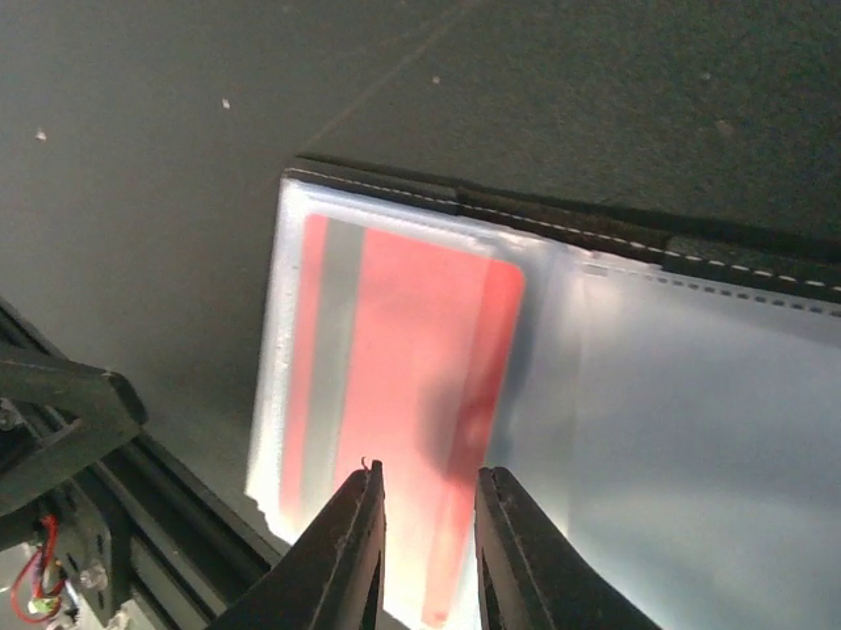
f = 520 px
the sleeved red card at [409, 381] from gripper fingertips ... 24 mm
the card holder at [710, 435] left-right relation to gripper ... right
the card holder at [710, 435] vertical displacement from fingertip boresight, wrist camera ... up 22 mm
the card holder at [710, 435] z distance from camera ... 76 mm
